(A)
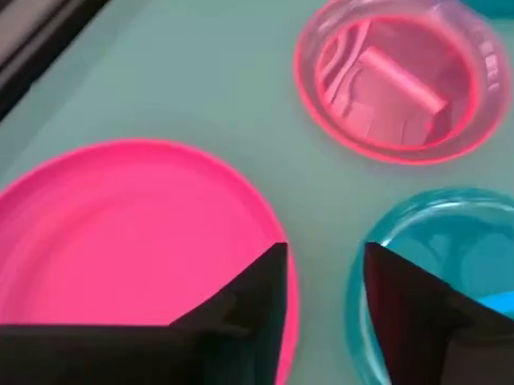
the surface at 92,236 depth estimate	21.2 centimetres.
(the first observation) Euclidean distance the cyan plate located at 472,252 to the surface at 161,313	18.7 centimetres.
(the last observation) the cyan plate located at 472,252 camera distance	20.0 centimetres.
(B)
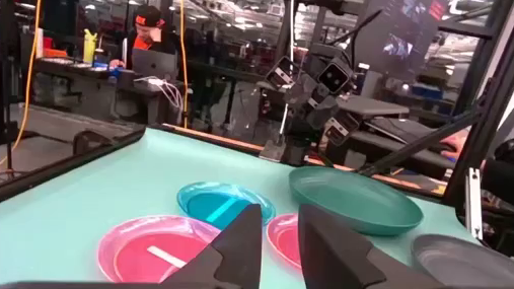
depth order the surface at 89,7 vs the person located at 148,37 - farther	The surface at 89,7.
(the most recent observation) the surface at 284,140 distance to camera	76.3 centimetres.
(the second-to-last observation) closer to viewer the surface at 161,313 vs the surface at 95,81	The surface at 161,313.
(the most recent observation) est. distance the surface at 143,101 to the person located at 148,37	41.4 centimetres.
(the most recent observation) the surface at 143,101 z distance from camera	217.6 centimetres.
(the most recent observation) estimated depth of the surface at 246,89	337.5 centimetres.
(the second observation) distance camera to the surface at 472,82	303.7 centimetres.
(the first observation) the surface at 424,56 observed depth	25.0 centimetres.
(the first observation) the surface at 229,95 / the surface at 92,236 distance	12.7 centimetres.
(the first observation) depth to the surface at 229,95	25.0 centimetres.
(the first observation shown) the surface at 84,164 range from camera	21.6 centimetres.
